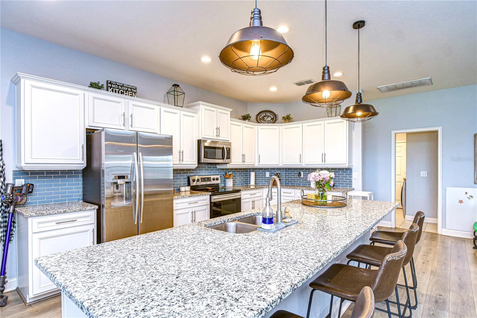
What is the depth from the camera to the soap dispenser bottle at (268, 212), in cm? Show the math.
Opposite edges: (267, 195), (264, 229)
Actual size parallel to the image plane ≈ 24.0 cm
Apparent size = √((267 − 264)² + (229 − 195)²) = 34 px
Focal length ≈ 260 px
Distance from the camera = focal length × actual size ÷ apparent size = 260 × 24.0 ÷ 34 = 183.5 cm
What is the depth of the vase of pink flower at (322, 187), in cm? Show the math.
Opposite edges: (321, 170), (321, 201)
Actual size parallel to the image plane ≈ 34.3 cm
Apparent size = 201 − 170 = 31 px
Distance from the camera = focal length × actual size ÷ apparent size = 260 × 34.3 ÷ 31 = 287.7 cm
